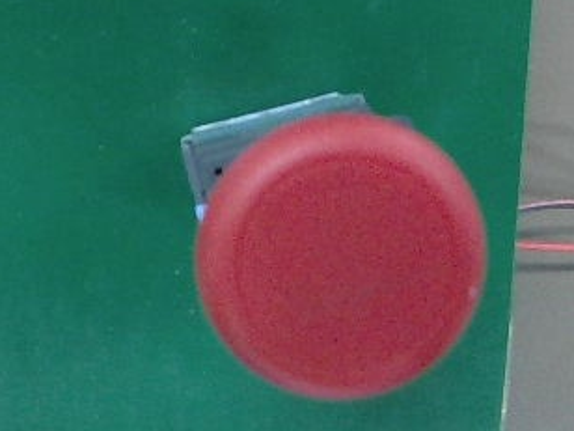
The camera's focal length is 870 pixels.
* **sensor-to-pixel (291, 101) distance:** 18.1 centimeters.
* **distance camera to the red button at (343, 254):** 14.0 centimeters.
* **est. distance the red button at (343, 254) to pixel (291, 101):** 5.2 centimeters.
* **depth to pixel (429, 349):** 14.5 centimeters.
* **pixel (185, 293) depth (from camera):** 18.7 centimeters.
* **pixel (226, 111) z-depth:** 17.9 centimeters.
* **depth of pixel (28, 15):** 16.8 centimeters.
